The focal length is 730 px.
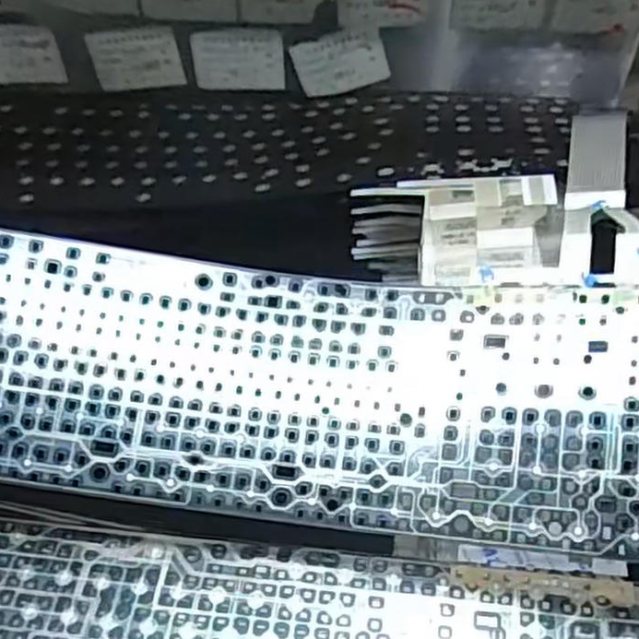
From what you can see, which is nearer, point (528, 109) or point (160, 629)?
point (160, 629)

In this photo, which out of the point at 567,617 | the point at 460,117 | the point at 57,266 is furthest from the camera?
the point at 460,117

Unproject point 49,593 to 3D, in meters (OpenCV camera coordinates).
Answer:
(-0.130, 0.132, 0.338)

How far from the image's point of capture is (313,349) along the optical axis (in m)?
0.356

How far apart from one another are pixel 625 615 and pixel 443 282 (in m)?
0.182

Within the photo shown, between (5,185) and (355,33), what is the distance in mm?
245

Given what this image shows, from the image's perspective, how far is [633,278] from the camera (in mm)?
334

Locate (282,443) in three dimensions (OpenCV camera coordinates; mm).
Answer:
(-17, 59, 338)

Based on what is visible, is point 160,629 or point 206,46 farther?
point 206,46

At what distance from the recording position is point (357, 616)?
0.323 meters

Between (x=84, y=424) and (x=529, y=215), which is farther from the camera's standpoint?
(x=529, y=215)

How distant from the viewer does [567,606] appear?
32.0 cm

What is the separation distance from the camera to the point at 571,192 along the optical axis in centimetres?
36.8

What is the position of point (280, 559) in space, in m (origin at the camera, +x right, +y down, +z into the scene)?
(-0.019, 0.118, 0.344)

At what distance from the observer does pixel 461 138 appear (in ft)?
1.500

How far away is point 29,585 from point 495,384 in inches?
9.58

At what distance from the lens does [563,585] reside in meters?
0.327

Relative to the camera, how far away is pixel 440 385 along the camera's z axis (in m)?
0.339

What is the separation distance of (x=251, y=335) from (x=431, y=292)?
0.296ft

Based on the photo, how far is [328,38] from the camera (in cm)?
52.5

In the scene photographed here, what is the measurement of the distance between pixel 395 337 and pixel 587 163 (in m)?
0.130

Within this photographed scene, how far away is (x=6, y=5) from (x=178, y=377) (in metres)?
0.319

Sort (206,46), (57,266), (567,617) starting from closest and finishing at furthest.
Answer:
(567,617)
(57,266)
(206,46)
